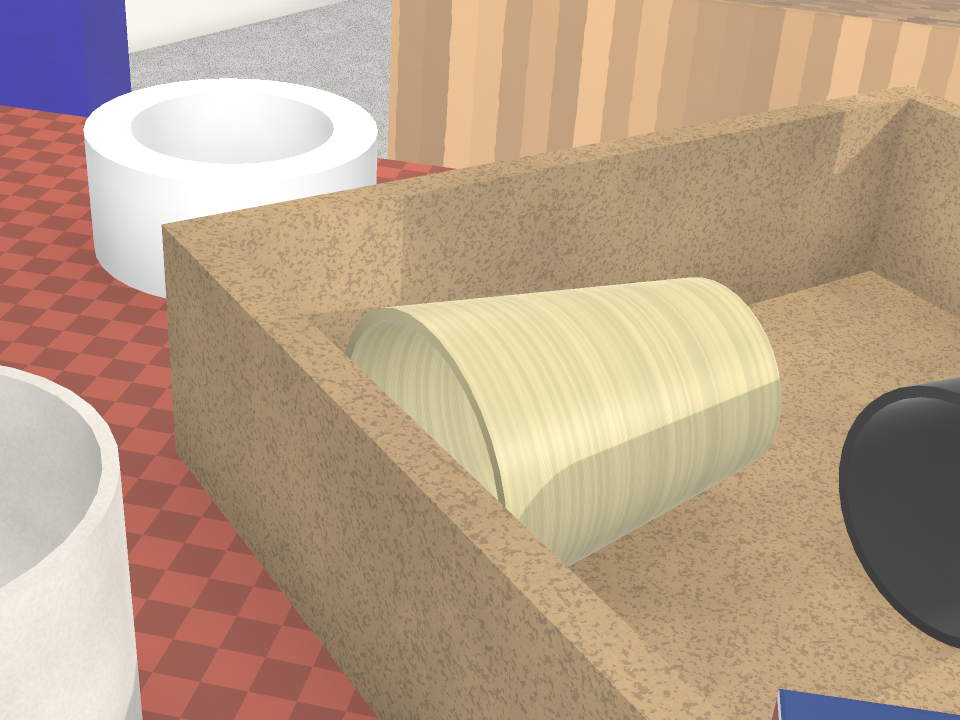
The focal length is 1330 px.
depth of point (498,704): 10.2 inches
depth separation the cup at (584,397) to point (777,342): 6.5 inches
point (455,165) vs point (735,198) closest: Point (735,198)
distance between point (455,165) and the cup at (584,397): 61.5 inches
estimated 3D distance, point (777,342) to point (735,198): 2.1 inches
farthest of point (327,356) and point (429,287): Point (429,287)
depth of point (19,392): 10.2 inches
